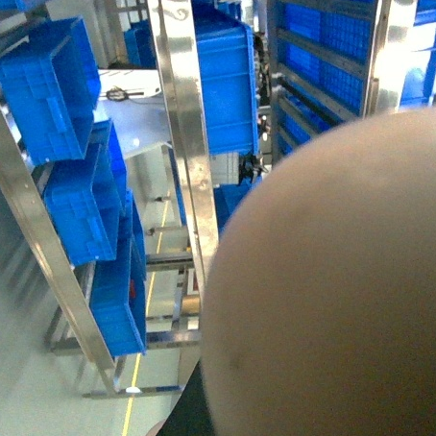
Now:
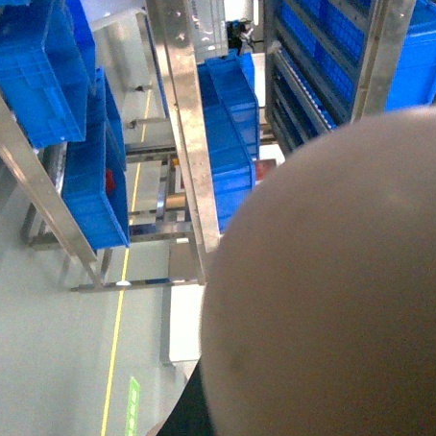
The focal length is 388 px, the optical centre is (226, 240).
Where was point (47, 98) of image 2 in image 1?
[88, 225]
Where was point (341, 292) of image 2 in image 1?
on the gripper
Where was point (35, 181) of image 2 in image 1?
[68, 293]
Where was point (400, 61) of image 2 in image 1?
hidden
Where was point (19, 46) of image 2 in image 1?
[72, 186]
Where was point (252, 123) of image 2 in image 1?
hidden
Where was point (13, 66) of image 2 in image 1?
[65, 201]
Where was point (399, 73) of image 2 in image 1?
hidden
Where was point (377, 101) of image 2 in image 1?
hidden
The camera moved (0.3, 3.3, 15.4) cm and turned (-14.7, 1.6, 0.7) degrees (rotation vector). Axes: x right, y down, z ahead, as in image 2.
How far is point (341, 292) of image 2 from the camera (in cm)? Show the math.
In image 1: it moves with the camera, so can't triangulate
Depth ~ 6.3 cm
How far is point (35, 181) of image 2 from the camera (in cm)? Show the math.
In image 1: (68, 293)
Lens distortion: small
With the camera's turn undone = (68, 293) rotated by (14.7, -1.6, -0.7) degrees = (56, 195)
Parallax in x = 56 - 35 = 21 px
Pixels from centre = 56 - 226 = -170 px
Depth = (focal length * move right - pixels from centre * move ahead) / parallax = (388 * 0.3 - (-170) * 15.4) / 21 = (116.4 - (-2618)) / 21 = 2734.4 / 21 = 130.2 cm
